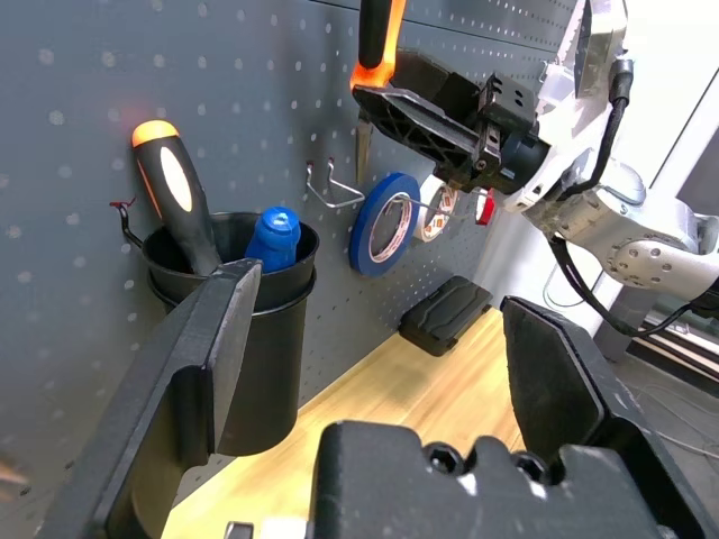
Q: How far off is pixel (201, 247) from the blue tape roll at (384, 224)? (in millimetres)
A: 275
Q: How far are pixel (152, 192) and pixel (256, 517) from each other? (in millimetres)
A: 344
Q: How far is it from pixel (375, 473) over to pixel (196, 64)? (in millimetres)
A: 246
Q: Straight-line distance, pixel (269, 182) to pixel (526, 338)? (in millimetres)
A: 244
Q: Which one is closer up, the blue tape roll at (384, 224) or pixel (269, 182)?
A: pixel (269, 182)
